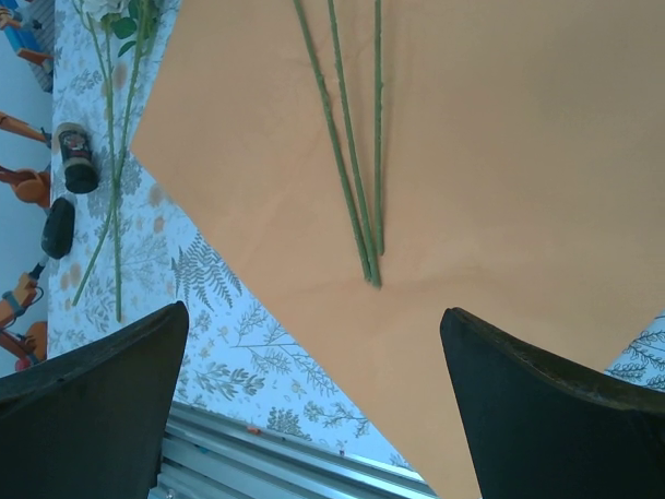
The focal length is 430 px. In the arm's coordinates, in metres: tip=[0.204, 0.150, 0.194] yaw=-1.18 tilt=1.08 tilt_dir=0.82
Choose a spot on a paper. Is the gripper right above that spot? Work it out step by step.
Paper: at (525, 106)
Going straight down, the gripper lands at: (482, 302)
Gap right in the image ≈ 0.031 m
Gap up in the image ≈ 0.128 m
Image right, in the arm's axes = (cos(yaw), sin(yaw)) = (cos(-1.18), sin(-1.18)) = (0.381, -0.925)
Image up, in the arm's axes = (-sin(yaw), cos(yaw)) = (0.925, 0.381)
Move = gap right × image right + gap up × image up = 0.031 × (0.381, -0.925) + 0.128 × (0.925, 0.381) = (0.130, 0.020) m
Goal = tip + move = (0.204, 0.150) + (0.130, 0.020) = (0.334, 0.170) m
Length of the move = √(0.130² + 0.020²) = 0.132 m
Lined up (within 0.02 m)? 0.132 ≥ 0.02, so no
